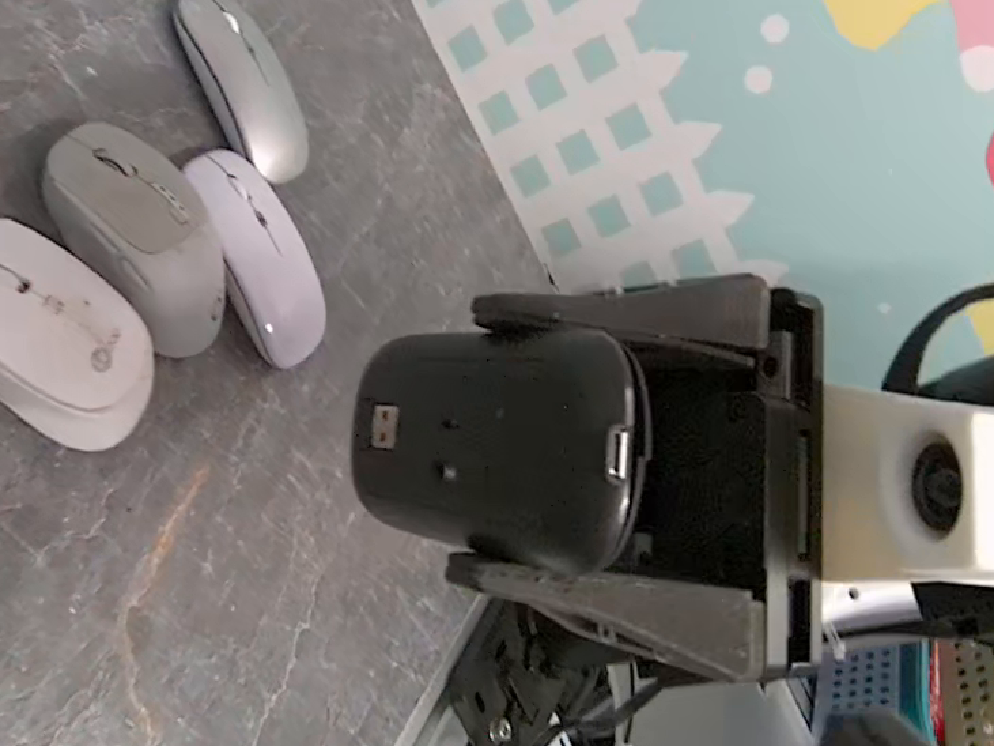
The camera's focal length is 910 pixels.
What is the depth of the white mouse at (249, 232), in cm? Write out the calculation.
Physical span: about 11.1 cm
Edge pixels: (214, 150), (304, 359)
Span in the image = sqrt((304 - 214)^2 + (359 - 150)^2) = 228 px
Depth = focal length * physical span / span in the image = 910 * 11.1 / 228 = 44.3 cm
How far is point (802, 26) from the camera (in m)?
0.666
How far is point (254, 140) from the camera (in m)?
0.496
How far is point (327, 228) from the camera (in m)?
0.546
